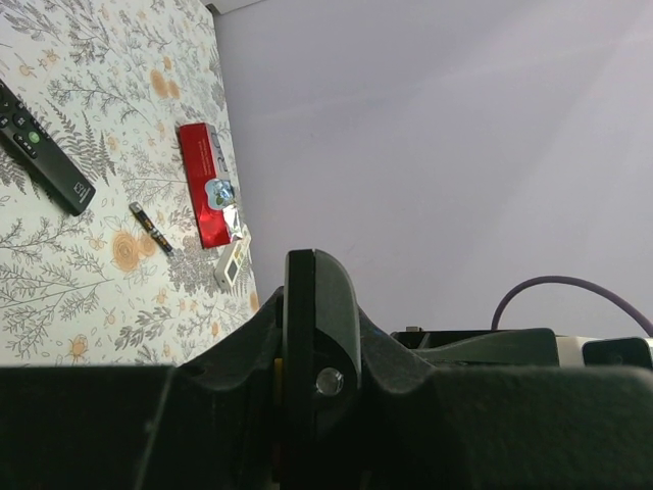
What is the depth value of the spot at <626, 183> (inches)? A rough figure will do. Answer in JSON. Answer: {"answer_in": 28}
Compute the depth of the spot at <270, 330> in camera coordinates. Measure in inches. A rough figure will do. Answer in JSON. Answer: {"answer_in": 4}
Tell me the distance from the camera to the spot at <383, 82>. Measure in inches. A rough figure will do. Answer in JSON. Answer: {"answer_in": 31}
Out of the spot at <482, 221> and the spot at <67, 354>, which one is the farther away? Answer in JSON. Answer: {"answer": "spot at <482, 221>"}
